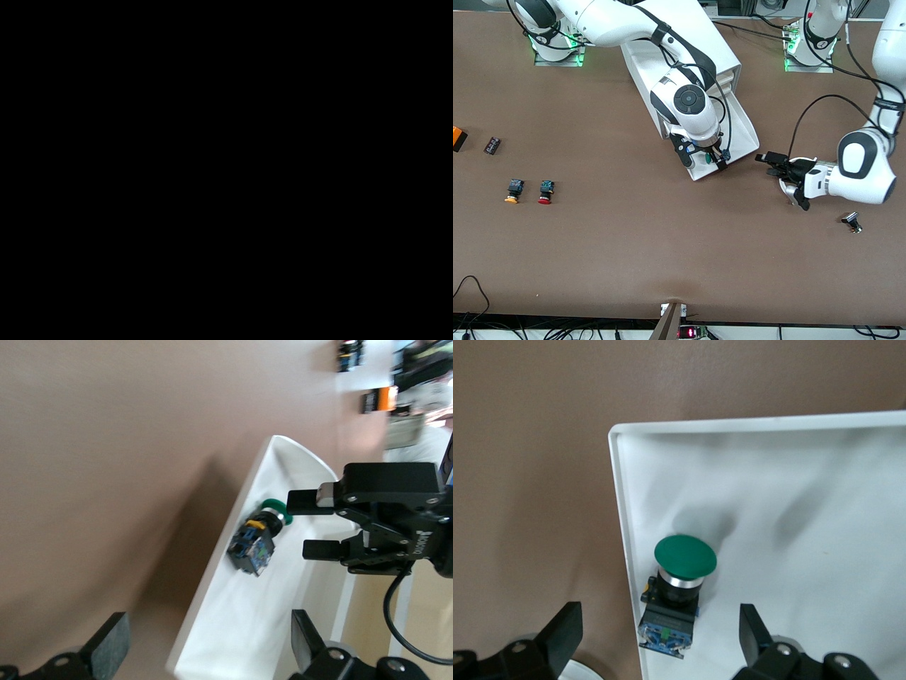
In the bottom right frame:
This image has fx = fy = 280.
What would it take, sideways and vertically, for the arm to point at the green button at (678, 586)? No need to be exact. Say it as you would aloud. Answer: one centimetre right, one centimetre up
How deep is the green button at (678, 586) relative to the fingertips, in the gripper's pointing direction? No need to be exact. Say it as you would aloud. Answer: two centimetres
